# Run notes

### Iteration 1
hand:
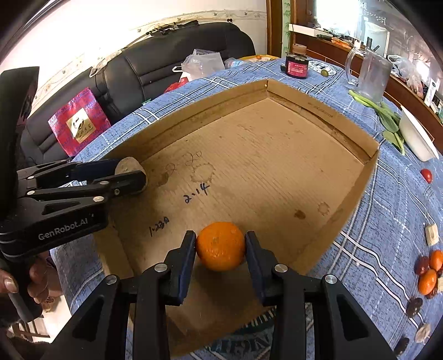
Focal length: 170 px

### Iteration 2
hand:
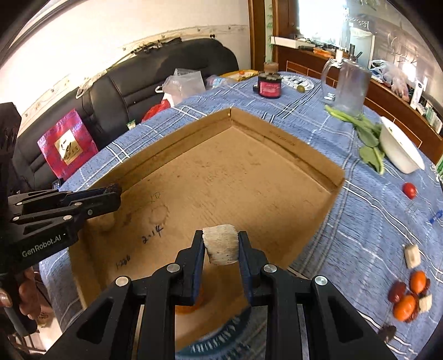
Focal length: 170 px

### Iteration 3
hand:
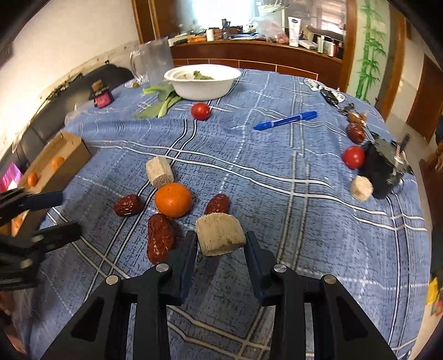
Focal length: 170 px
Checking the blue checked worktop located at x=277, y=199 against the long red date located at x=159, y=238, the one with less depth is the long red date.
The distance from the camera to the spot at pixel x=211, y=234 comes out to 0.103 meters.
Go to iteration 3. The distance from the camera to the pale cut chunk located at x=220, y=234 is 0.101 meters.
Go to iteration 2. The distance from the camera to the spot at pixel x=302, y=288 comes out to 0.063 meters.
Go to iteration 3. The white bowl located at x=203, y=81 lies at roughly 0.243 meters from the camera.
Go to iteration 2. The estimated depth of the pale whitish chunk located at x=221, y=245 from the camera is 0.104 meters.
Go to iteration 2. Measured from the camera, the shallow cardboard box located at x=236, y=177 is 0.209 meters away.
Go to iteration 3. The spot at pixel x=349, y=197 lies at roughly 0.147 meters from the camera.
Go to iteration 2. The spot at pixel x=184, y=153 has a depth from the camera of 0.245 meters.
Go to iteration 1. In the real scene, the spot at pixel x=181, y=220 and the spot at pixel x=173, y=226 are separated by 0.009 meters, point to point.
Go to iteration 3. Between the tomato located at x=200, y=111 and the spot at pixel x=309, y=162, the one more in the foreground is the spot at pixel x=309, y=162.
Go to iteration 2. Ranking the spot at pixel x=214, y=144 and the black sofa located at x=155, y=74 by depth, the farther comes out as the black sofa located at x=155, y=74.
